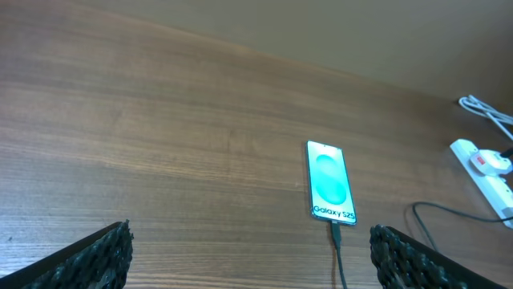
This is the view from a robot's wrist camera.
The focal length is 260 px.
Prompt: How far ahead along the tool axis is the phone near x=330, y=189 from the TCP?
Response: About 25.7 centimeters.

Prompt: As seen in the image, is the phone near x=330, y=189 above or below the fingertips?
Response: The phone near x=330, y=189 appears above the fingertips in the image.

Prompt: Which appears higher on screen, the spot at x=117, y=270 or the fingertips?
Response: The fingertips are higher in the frame.

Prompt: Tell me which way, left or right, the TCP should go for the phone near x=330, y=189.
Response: That's right.

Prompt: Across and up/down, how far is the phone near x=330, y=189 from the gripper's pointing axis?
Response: Shift 11.3 centimeters to the right and 16.3 centimeters down.

